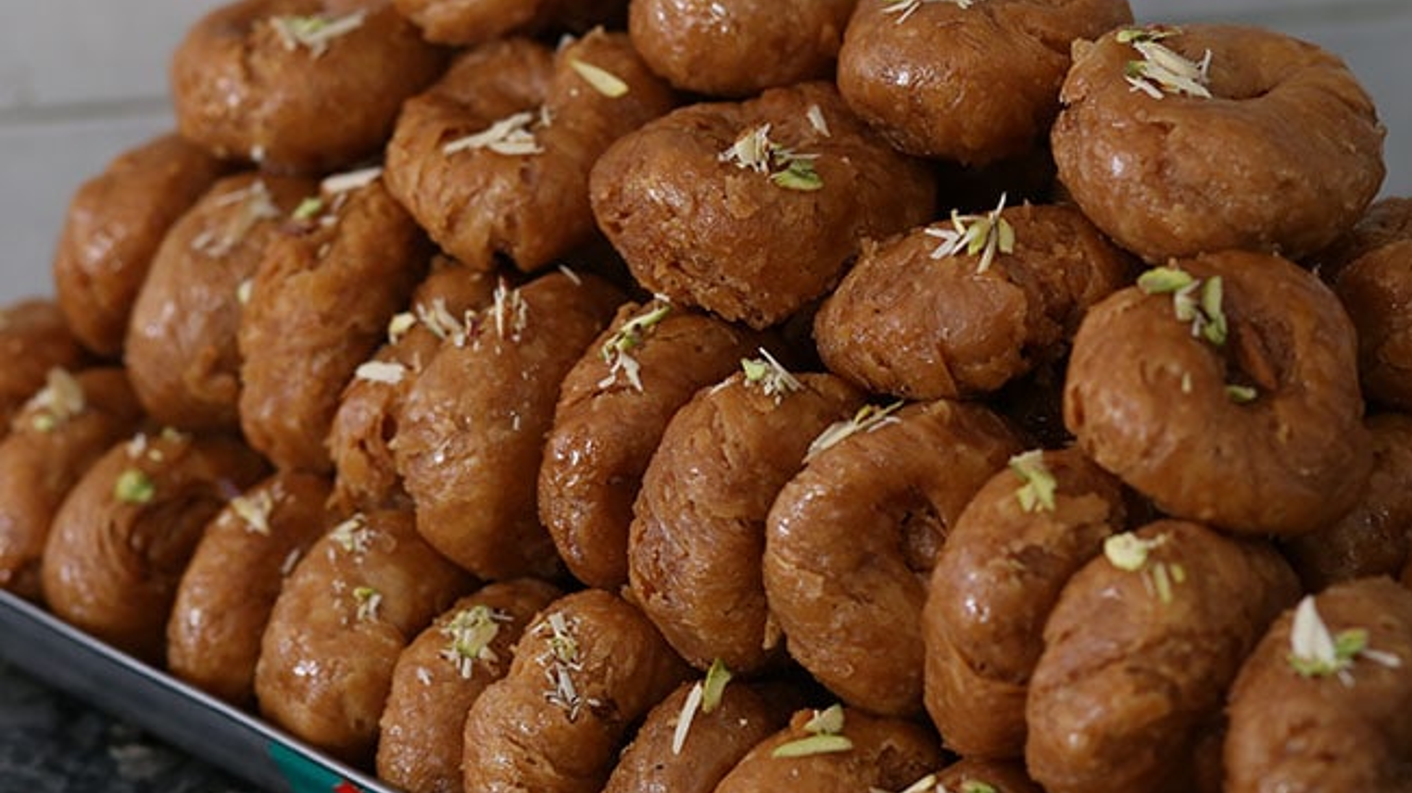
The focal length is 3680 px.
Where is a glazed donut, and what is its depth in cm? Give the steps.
Position in the image: (752, 200)
Opposite edges: (600, 218), (930, 179)
Span in pixels = √((930 - 600)² + (218 - 179)²) = 332 px
True span ≈ 7.1 cm
Distance from the camera = focal length × true span / span in pixels = 3680 × 7.1 / 332 = 78.7 cm
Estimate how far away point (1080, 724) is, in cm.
68.9
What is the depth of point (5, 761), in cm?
89.0
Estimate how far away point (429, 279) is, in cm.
86.5
